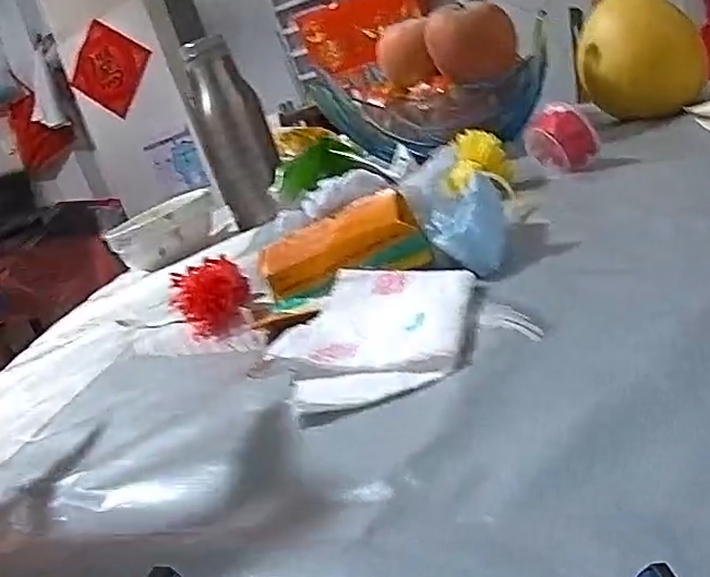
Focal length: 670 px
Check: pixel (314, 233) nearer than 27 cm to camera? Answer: No
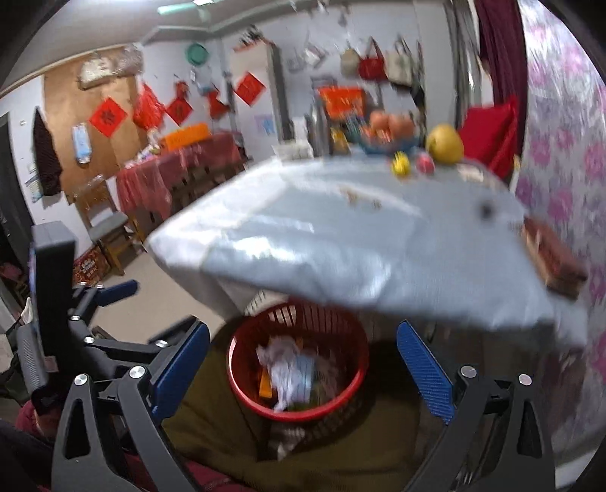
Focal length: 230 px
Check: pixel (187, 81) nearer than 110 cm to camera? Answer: No
